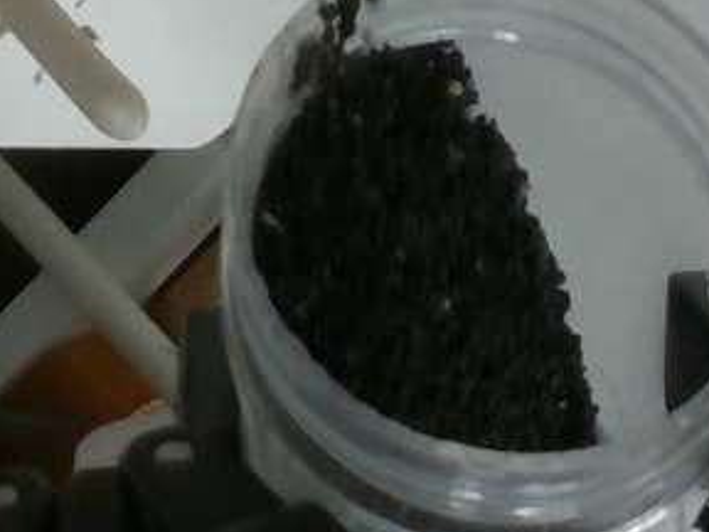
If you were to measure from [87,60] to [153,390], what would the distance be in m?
0.971

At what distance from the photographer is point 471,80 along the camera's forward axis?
190mm

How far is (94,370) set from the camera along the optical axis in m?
1.361

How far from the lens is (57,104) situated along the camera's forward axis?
68.4 cm

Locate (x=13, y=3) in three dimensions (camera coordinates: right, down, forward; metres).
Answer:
(-0.082, -0.064, 0.353)

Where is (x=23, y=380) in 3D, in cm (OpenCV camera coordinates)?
(-31.0, 10.8, 138.7)

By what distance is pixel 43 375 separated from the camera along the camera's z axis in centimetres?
137.7

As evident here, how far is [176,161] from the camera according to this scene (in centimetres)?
132.9

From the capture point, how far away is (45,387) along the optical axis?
1.377m

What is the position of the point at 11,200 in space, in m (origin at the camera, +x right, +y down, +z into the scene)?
(-0.302, -0.057, 1.292)

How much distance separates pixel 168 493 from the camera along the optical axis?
0.442ft

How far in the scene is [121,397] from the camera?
1.353m

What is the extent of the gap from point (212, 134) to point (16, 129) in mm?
236

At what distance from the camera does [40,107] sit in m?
0.671
